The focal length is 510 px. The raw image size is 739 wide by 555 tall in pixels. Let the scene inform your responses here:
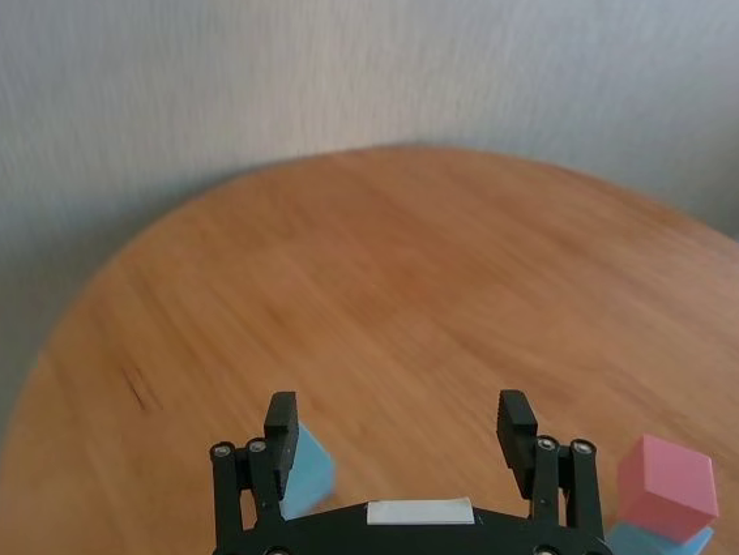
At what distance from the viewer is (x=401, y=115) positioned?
559 mm

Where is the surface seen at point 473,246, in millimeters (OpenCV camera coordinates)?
(90, -27, 445)

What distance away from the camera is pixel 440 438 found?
303 millimetres

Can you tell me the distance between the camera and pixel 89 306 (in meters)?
0.359

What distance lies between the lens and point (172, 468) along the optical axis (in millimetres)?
276

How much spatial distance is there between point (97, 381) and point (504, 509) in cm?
24.9

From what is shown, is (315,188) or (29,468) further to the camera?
(315,188)

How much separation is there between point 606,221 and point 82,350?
0.453 metres

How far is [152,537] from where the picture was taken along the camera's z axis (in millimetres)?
249

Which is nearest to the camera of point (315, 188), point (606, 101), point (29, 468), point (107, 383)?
point (29, 468)

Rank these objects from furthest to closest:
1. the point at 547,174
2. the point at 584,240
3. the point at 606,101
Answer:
the point at 606,101, the point at 547,174, the point at 584,240

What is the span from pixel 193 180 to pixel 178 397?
10.42 inches

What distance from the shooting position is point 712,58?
714mm

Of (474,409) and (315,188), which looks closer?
(474,409)

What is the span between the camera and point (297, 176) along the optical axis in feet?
1.668

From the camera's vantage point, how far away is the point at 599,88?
658 millimetres

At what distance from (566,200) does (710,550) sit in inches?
12.96

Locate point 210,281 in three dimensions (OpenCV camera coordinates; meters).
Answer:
(-0.120, 0.003, 0.387)

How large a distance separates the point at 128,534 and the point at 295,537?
0.193 metres

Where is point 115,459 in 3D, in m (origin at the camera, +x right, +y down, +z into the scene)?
(-0.138, 0.099, 0.277)

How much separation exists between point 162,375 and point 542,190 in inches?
15.60

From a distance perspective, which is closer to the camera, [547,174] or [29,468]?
[29,468]

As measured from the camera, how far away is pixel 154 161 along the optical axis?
475 mm
